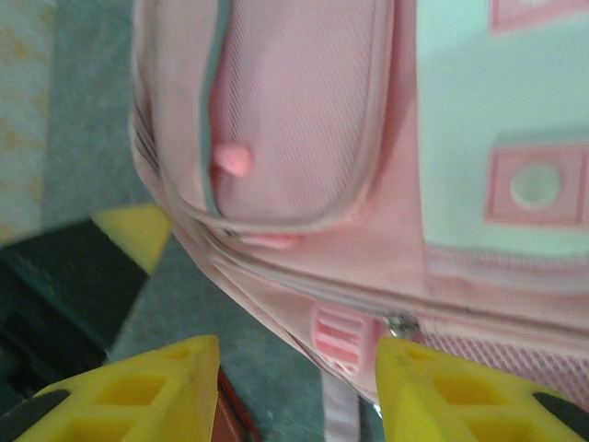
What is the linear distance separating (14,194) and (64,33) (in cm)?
25.2

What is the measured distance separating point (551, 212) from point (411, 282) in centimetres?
5.8

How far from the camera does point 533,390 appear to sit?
64 millimetres

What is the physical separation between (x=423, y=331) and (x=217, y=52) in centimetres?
17.1

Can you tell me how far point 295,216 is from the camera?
0.161 metres

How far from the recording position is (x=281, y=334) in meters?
0.228

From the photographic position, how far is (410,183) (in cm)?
13.9

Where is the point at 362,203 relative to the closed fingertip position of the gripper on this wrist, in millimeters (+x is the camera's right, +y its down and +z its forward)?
(26, -41, 55)

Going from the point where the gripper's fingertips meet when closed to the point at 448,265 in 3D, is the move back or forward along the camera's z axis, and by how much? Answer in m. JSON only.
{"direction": "forward", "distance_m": 0.039}

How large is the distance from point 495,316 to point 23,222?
65.8 cm

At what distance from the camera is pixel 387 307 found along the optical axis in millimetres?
161

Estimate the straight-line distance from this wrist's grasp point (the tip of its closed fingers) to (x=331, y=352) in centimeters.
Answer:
9.9

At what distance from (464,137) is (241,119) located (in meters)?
0.109

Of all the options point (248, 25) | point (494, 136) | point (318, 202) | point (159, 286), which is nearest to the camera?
point (494, 136)

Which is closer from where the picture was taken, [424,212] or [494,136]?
[494,136]

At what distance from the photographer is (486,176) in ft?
0.380

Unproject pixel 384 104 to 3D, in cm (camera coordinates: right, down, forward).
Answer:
(3.3, -4.4, 13.8)

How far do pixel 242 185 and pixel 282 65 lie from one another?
60mm

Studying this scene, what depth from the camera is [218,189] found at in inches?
7.63

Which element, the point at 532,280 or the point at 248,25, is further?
the point at 248,25

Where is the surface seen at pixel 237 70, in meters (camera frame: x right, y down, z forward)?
(-0.031, -0.076, 0.184)

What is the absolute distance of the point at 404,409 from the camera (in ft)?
0.232

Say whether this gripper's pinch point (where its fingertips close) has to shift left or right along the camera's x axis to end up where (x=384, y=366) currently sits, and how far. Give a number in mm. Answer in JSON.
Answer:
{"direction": "right", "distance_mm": 20}

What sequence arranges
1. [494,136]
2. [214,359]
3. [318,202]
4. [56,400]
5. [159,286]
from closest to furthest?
[56,400] → [214,359] → [494,136] → [318,202] → [159,286]

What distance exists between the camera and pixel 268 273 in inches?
7.80

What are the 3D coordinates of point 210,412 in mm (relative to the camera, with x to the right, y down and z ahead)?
(-21, 46, 85)

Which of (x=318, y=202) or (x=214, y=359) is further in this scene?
(x=318, y=202)
